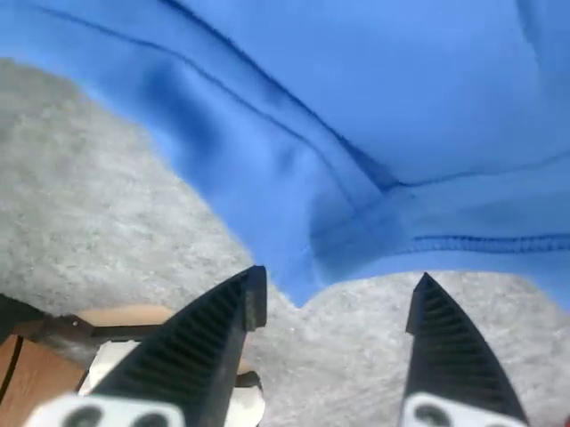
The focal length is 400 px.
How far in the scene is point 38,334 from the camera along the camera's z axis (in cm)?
22.7

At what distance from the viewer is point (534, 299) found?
0.171 metres

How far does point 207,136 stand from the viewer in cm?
12.7

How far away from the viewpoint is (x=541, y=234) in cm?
13.9

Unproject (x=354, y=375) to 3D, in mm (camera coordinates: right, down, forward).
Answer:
(33, 89, 221)

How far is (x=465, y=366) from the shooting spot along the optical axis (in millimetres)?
86

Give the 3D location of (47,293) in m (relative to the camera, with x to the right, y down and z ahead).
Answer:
(-0.124, 0.040, 0.203)

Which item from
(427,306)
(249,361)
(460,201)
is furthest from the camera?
(249,361)

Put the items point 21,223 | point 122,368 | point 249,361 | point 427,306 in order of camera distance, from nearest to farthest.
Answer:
point 122,368
point 427,306
point 21,223
point 249,361

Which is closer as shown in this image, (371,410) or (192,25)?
(192,25)

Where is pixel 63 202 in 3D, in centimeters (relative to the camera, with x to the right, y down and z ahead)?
(-9.5, -0.5, 16.6)

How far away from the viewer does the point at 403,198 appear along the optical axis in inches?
5.42

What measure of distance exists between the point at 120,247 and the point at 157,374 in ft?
0.355

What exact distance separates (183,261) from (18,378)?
16.8cm

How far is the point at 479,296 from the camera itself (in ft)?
0.570

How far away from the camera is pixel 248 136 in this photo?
0.411 ft

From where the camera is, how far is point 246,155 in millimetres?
130

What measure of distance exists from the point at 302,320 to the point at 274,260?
52 millimetres

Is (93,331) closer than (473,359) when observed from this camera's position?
No

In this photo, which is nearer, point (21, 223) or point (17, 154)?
point (17, 154)

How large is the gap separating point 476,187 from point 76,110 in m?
0.137

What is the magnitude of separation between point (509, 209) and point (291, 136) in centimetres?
7.6

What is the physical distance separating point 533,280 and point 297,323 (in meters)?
0.105
